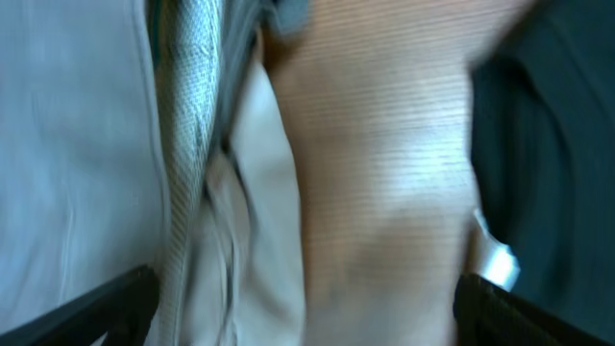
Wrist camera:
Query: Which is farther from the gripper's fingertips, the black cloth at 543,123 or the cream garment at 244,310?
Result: black cloth
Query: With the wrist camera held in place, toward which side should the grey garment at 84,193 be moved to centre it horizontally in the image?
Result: right
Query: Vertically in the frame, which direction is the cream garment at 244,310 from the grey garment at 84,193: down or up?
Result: down
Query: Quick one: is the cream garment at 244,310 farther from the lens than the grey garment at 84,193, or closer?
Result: farther
